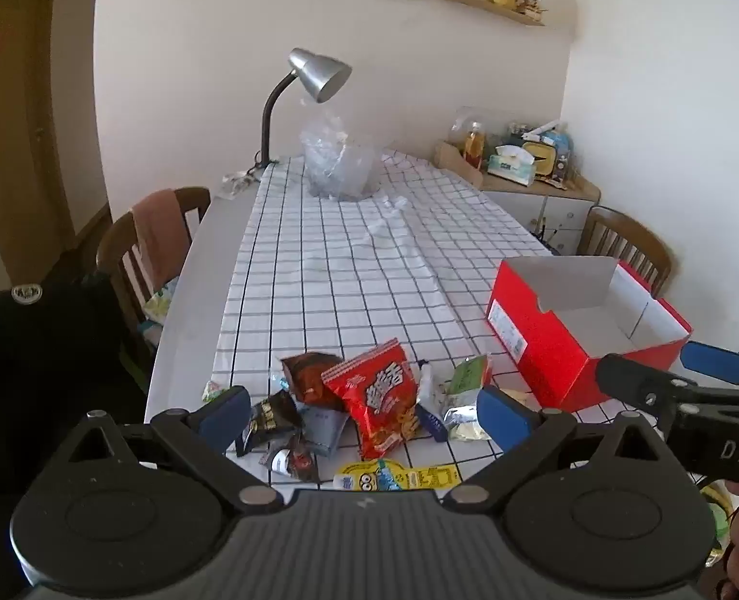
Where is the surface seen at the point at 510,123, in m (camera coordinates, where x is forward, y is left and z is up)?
(1.269, -0.579, 0.724)

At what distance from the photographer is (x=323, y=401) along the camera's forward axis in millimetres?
342

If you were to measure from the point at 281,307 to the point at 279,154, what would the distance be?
826 millimetres

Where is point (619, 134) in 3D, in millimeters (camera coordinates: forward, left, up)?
(1012, -944, 627)

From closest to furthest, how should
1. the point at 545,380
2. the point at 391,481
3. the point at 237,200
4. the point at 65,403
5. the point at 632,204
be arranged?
the point at 391,481 → the point at 545,380 → the point at 65,403 → the point at 237,200 → the point at 632,204

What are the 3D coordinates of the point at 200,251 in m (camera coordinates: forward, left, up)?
(0.650, 0.331, 0.095)

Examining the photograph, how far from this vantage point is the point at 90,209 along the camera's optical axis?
221.3cm

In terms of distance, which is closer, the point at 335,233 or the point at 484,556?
the point at 484,556

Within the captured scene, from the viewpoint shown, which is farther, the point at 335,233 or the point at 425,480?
the point at 335,233

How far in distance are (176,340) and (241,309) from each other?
0.112 m

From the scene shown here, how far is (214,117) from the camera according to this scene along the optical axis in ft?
3.330

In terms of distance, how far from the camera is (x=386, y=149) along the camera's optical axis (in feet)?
4.023

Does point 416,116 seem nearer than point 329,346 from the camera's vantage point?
No

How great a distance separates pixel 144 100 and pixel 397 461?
127.0 centimetres

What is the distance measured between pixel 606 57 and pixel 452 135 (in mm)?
768

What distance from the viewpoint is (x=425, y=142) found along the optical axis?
1.259 meters

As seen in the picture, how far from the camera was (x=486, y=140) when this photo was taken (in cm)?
122.5

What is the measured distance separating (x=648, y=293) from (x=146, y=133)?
1.437 metres

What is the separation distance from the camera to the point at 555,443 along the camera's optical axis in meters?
0.075

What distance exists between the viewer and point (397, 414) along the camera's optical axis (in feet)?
1.163

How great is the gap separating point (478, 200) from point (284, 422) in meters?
0.875

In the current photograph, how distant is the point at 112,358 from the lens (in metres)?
0.639

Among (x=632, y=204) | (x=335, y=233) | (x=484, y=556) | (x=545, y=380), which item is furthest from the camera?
(x=632, y=204)
